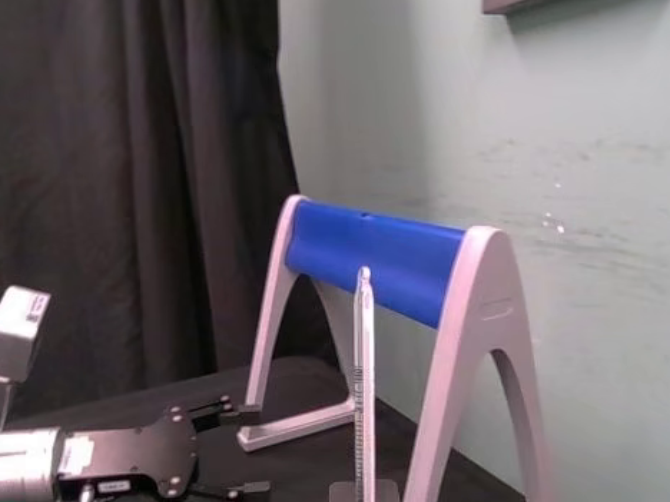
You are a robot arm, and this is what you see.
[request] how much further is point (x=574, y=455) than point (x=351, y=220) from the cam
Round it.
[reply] approx. 0.30 metres
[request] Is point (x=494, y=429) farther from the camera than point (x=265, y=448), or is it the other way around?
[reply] point (x=494, y=429)
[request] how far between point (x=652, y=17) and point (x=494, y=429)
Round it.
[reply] approx. 0.64 metres
